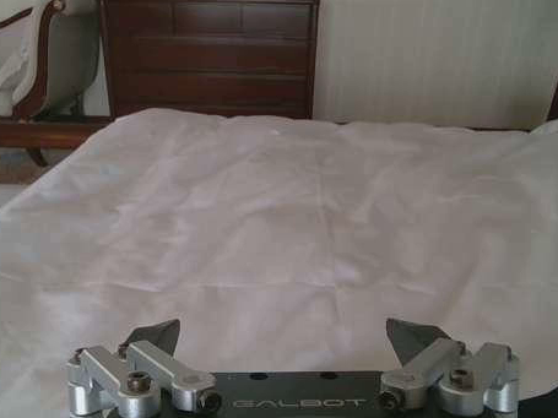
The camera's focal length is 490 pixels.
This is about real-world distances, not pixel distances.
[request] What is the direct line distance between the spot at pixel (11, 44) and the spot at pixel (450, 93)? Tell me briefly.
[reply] About 2.74 m.
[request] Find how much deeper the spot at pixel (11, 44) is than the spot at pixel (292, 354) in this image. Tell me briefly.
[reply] Estimated 2.42 m.
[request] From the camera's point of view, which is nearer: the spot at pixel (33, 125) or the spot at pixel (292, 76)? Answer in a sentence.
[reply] Pretty sure it's the spot at pixel (33, 125).
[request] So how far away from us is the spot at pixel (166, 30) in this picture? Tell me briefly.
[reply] Somewhere near 2.51 m.
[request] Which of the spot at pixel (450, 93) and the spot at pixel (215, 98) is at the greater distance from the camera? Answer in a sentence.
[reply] The spot at pixel (450, 93), it's more distant.
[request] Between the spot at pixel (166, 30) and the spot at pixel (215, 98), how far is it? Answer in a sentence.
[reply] The distance is about 0.43 m.
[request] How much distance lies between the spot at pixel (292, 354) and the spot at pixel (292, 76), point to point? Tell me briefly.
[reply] approx 2.33 m
